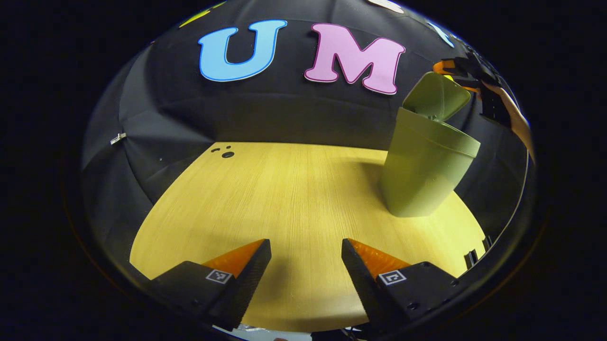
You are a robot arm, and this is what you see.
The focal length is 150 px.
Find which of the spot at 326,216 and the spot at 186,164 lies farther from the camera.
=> The spot at 186,164.
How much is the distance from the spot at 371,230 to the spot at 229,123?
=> 67 cm.
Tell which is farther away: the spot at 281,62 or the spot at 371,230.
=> The spot at 281,62.
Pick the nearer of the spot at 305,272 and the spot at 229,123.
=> The spot at 305,272.
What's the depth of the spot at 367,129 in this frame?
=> 56 cm.
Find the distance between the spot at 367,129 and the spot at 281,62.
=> 44 cm.
